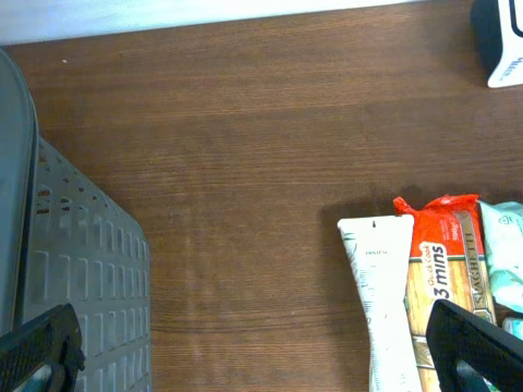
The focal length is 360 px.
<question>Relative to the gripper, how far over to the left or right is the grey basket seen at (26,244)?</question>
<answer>Roughly 3.8 in left for the grey basket seen at (26,244).</answer>
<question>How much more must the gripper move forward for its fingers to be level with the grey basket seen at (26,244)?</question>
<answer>The grey basket seen at (26,244): 2.2 in.</answer>
